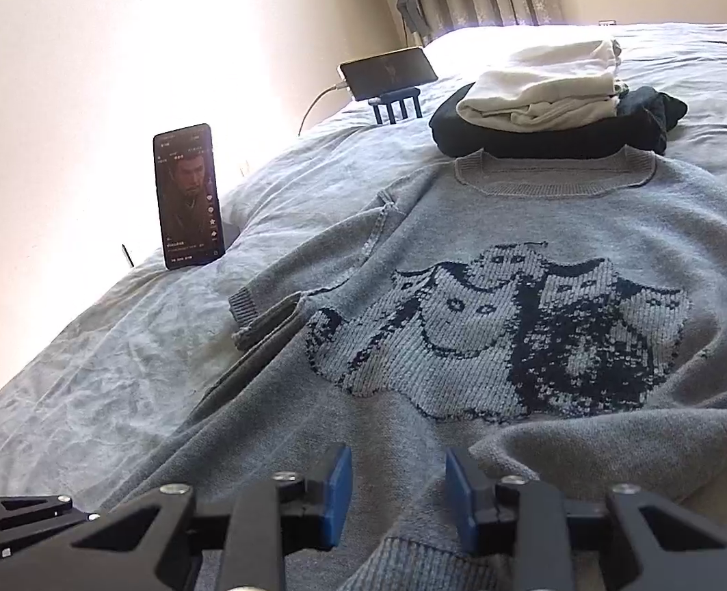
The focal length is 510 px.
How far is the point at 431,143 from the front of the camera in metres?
0.66

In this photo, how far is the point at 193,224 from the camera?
0.57 metres

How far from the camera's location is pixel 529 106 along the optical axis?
0.49m

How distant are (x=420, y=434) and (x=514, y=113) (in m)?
0.39

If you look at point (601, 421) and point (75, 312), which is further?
point (75, 312)

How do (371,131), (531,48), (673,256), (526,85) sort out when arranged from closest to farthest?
(673,256), (526,85), (531,48), (371,131)

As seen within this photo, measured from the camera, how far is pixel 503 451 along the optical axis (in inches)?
6.72

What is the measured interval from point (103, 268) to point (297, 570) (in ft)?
3.91

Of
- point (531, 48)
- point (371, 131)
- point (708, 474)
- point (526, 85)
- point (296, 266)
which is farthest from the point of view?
point (371, 131)

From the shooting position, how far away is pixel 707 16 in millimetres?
1700

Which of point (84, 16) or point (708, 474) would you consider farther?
point (84, 16)

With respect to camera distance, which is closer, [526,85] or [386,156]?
[526,85]

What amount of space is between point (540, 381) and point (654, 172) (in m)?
0.27

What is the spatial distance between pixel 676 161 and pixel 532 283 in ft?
0.70

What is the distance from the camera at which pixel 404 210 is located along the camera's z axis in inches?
18.27

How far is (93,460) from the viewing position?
31.6 cm

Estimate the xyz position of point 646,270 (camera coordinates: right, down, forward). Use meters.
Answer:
(0.186, -0.019, 0.298)

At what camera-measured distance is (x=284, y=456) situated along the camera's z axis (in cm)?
26.9

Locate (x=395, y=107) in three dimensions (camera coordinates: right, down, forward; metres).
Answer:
(0.054, -0.340, 0.874)

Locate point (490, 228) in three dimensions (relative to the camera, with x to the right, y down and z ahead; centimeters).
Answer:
(10.4, -5.7, 40.9)

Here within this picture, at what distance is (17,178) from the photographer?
38.01 inches

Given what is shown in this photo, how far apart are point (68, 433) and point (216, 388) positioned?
14.6 cm

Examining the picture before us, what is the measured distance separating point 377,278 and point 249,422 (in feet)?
0.50
